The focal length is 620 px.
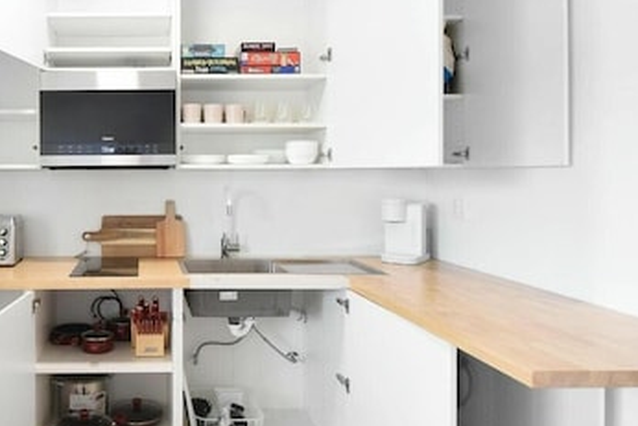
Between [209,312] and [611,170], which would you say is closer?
[611,170]

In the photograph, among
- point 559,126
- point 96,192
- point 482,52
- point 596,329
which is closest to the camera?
point 596,329

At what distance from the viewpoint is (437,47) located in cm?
196

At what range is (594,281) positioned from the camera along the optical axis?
1.91 meters

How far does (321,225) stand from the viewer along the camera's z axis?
2.97 metres

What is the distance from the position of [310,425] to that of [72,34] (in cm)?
205

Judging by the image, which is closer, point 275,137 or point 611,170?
point 611,170

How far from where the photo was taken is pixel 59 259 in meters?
2.70

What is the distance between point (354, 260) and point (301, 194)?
41cm

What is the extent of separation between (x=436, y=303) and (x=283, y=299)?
77 cm

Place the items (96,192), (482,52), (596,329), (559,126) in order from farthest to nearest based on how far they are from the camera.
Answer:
(96,192)
(482,52)
(559,126)
(596,329)

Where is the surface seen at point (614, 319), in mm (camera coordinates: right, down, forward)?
(753, 278, 1717)

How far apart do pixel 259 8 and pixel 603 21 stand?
1553 millimetres

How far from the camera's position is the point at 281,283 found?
229cm

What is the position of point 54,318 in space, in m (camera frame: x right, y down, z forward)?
(-1.21, 0.48, 2.69)

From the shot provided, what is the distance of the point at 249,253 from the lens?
2907 millimetres

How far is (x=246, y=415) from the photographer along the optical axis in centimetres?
259

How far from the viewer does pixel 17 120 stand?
2710 mm

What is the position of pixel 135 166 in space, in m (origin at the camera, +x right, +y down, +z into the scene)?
(-0.75, -0.19, 2.46)

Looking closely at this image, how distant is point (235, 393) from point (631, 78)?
1.98 meters

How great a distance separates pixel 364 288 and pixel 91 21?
1.58m

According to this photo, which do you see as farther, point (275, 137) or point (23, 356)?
point (275, 137)

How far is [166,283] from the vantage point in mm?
2209
